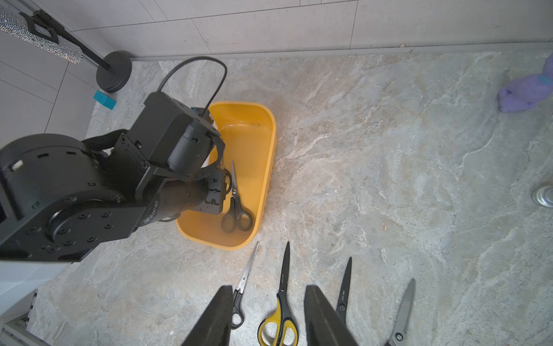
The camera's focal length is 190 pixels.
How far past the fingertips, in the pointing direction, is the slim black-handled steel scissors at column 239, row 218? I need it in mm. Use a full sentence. The axial distance from the jaws to the slim black-handled steel scissors at column 239, row 218 is 253 mm.
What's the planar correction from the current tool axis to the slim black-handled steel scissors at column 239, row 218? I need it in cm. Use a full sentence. The sideways and vertical offset from the gripper's axis to the slim black-handled steel scissors at column 239, row 218 is 6.0 cm left and 14.3 cm down.
